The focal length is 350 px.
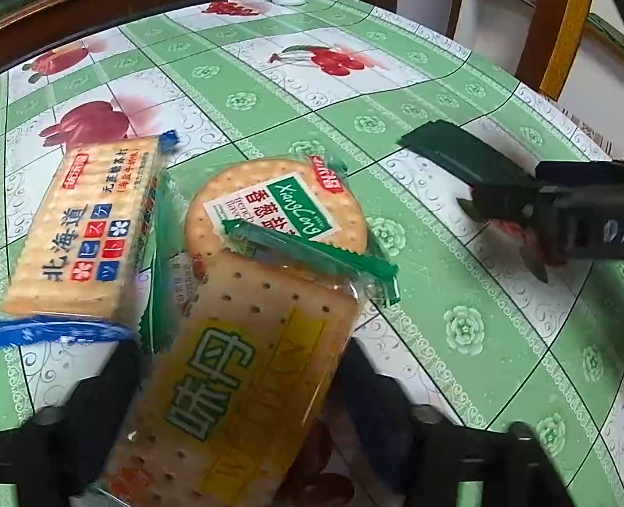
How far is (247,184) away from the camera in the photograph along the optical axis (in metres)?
0.147

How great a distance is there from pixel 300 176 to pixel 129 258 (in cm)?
8.0

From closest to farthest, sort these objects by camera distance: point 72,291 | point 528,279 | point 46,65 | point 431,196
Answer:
point 72,291 → point 528,279 → point 431,196 → point 46,65

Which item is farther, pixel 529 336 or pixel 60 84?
pixel 60 84

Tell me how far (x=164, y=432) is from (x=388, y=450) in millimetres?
64

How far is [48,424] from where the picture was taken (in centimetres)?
6.2

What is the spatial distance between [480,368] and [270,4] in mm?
451

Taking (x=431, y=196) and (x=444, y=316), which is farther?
(x=431, y=196)

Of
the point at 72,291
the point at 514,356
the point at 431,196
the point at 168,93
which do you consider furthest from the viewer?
the point at 168,93

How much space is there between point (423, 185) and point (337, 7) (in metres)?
0.323

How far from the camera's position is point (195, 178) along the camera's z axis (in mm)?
172

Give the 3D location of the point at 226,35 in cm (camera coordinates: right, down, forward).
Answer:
(-7.3, -21.2, 29.0)

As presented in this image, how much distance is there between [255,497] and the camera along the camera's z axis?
8.3 cm

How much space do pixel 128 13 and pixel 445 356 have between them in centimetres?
113.9

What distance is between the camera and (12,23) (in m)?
0.525

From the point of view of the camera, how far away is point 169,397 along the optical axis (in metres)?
0.094

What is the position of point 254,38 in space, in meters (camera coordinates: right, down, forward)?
(-0.045, -0.205, 0.290)

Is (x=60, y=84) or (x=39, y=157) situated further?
(x=60, y=84)

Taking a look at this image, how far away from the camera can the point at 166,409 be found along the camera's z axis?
0.092 metres

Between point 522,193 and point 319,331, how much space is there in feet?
0.362

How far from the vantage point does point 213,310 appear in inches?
4.14

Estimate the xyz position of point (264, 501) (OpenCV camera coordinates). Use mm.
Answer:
(-10, 71, 83)

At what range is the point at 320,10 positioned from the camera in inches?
14.44
